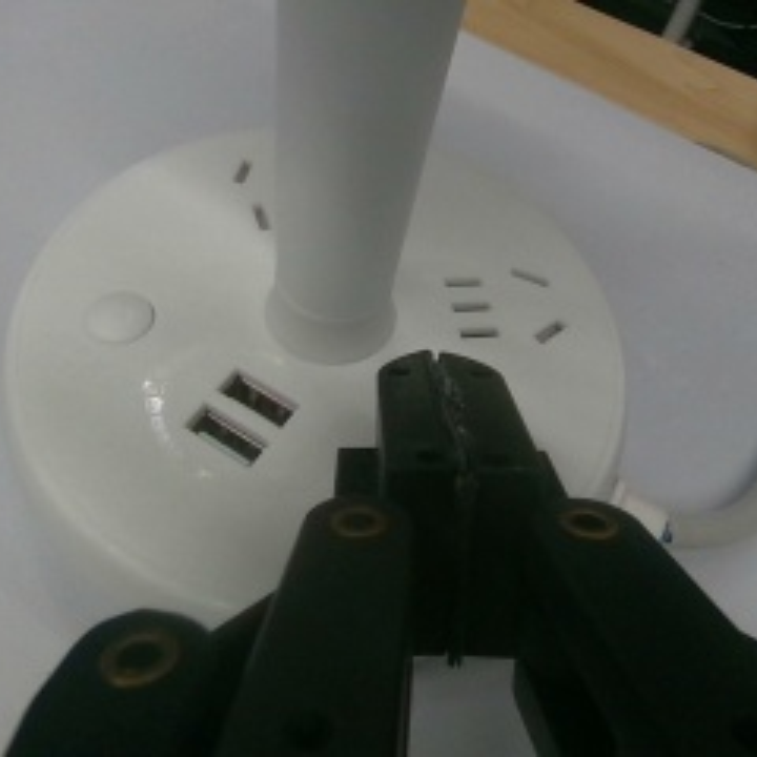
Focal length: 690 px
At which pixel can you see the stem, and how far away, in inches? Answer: (354, 156), 3.5 inches
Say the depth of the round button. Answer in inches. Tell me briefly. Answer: Estimated at 4.9 inches.
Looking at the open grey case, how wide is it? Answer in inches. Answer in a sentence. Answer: This photo doesn't show any open grey case.
